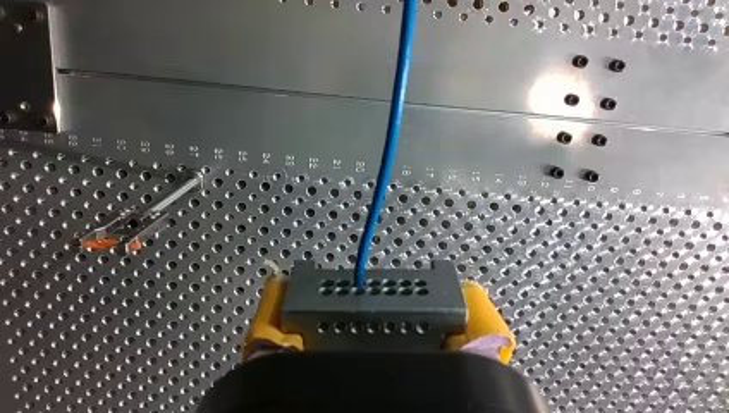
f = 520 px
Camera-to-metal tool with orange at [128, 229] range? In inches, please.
12.7 inches.
